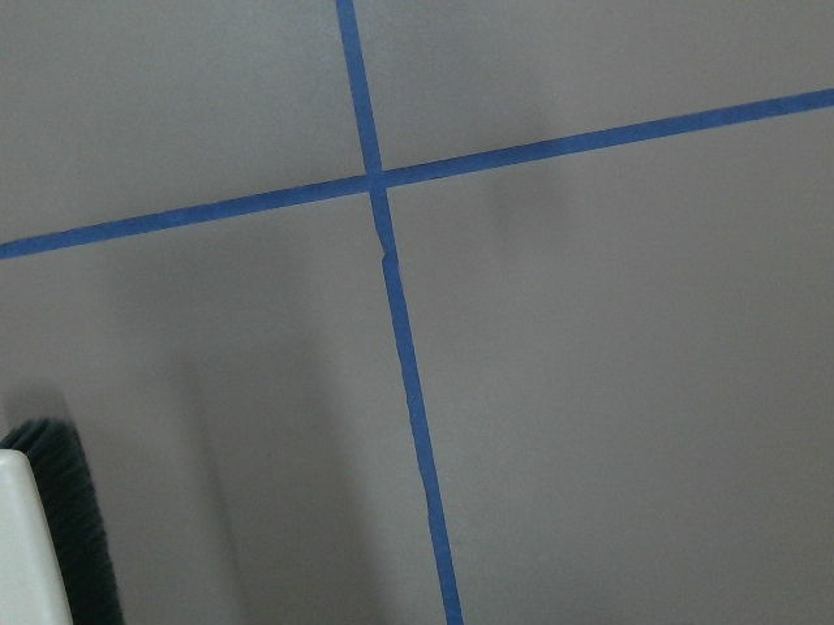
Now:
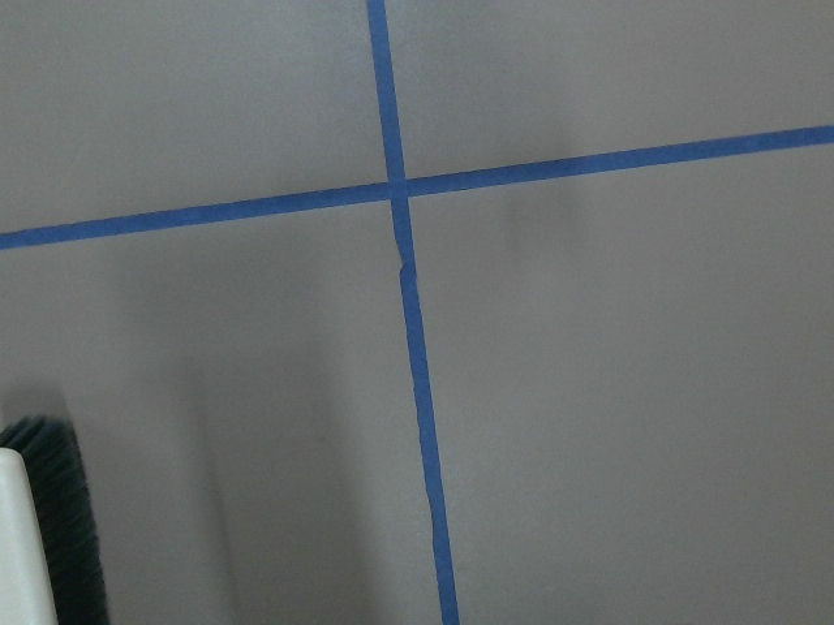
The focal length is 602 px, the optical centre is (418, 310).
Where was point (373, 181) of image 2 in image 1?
[351, 174]
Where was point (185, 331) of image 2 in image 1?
[178, 329]
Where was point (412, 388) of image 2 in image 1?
[400, 373]
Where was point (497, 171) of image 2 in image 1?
[471, 158]
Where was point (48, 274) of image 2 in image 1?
[43, 280]
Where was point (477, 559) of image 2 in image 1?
[472, 534]
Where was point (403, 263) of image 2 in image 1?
[385, 252]
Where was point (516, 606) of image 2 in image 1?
[512, 577]
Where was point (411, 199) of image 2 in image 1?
[389, 190]
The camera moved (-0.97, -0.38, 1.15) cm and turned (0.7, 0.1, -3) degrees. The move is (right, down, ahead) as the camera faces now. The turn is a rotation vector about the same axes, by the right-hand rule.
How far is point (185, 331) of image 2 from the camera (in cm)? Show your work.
Same point in image 1: (178, 329)
Lens distortion: small
Corrected for the turn = (178, 329) rotated by (-0.7, -0.1, 3) degrees = (176, 324)
Shift in x = 176 - 185 = -9 px, too small to triangulate
Depth by eye ≈ 34.9 cm
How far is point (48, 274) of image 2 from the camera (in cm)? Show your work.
Same point in image 1: (43, 280)
Lens distortion: small
Corrected for the turn = (43, 280) rotated by (-0.7, -0.1, 3) degrees = (44, 268)
Shift in y = 268 - 274 = -6 px, too small to triangulate
Depth by eye ≈ 34.7 cm
